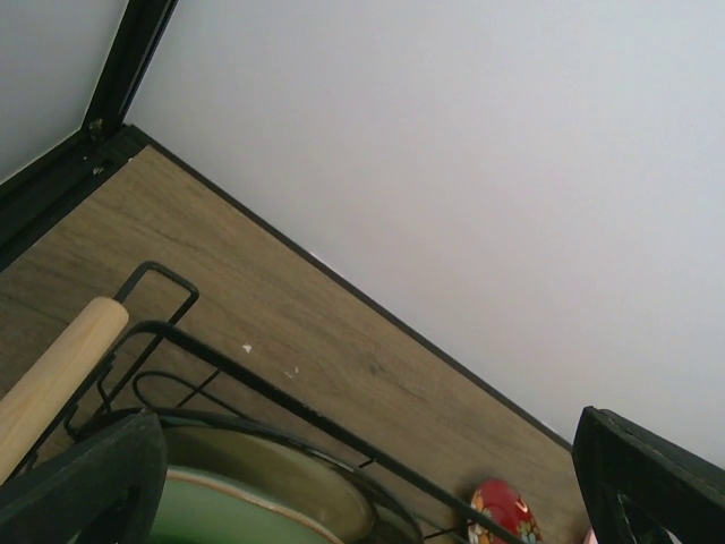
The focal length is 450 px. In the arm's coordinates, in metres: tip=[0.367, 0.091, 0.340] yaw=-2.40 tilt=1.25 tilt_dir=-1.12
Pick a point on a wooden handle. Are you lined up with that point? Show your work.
Wooden handle: at (31, 405)
Where the gripper would land if it went straight down: below the image
Error right in the image: about -0.057 m
Error up in the image: about 0.035 m
Image right, in the arm's axes = (cos(yaw), sin(yaw)) = (cos(-2.40), sin(-2.40)) = (-0.737, -0.675)
Image up, in the arm's axes = (-sin(yaw), cos(yaw)) = (0.675, -0.737)
Move = error right * image right + error up * image up = -0.057 * (-0.737, -0.675) + 0.035 * (0.675, -0.737) = (0.066, 0.013) m
Goal = tip + move = (0.367, 0.091) + (0.066, 0.013) = (0.433, 0.104) m
Distance to move = sqrt(0.066^2 + 0.013^2) = 0.067 m
Lined up (within 0.02 m)? 0.067 >= 0.02, so no
